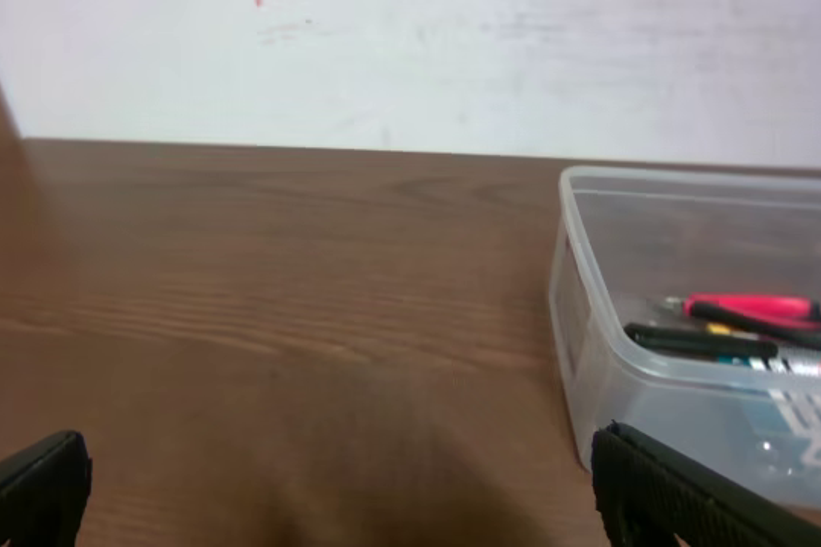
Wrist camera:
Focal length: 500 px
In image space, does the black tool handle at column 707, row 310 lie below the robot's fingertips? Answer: no
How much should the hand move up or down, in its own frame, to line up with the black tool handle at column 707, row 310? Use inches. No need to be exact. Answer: down 4
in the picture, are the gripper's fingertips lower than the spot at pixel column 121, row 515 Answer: no
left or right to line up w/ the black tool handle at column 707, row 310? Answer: right
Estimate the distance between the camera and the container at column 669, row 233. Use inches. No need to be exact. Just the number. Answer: 14
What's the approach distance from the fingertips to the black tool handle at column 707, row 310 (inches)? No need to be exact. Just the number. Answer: 9
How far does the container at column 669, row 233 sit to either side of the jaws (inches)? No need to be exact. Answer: right 9
